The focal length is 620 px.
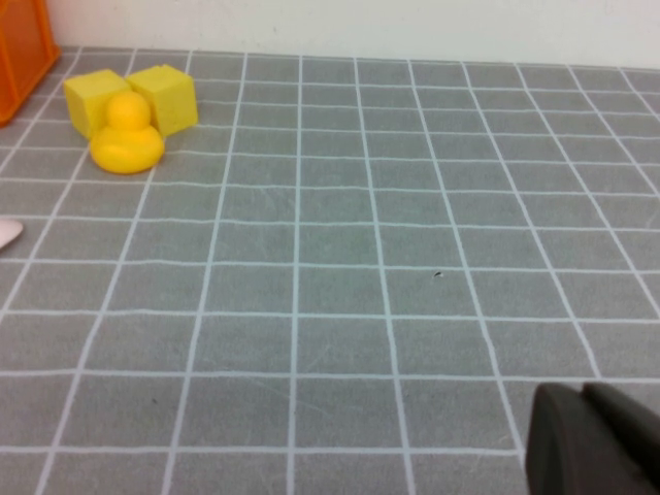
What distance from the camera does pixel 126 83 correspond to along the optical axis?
0.42m

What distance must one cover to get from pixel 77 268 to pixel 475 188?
26.0 centimetres

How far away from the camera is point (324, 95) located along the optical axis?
515mm

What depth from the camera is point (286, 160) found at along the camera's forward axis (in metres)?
0.44

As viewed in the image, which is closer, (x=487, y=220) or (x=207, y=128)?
(x=487, y=220)

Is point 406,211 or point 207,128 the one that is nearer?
point 406,211

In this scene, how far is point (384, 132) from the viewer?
1.568ft

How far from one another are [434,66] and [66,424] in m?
0.44

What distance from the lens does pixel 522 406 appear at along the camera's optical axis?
0.30 meters

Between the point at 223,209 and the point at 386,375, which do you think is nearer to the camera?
the point at 386,375

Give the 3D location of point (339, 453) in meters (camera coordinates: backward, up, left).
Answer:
(-0.270, -0.083, -0.005)

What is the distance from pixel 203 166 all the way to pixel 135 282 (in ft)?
0.38

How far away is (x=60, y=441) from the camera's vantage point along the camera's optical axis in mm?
264

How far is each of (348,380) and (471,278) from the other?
106 mm

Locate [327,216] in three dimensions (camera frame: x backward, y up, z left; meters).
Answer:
(-0.394, 0.029, 0.000)

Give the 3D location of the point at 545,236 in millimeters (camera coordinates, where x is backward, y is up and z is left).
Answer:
(-396, 15, -137)

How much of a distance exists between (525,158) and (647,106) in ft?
0.53

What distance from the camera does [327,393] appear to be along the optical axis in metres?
0.29

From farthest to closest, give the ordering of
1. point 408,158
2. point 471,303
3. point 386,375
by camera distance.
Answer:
point 408,158 → point 471,303 → point 386,375

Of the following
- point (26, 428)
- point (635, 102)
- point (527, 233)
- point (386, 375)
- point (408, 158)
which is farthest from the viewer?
point (635, 102)

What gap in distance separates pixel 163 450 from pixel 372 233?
0.597 feet

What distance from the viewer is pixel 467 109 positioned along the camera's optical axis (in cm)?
51.6

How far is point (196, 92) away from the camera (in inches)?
19.71
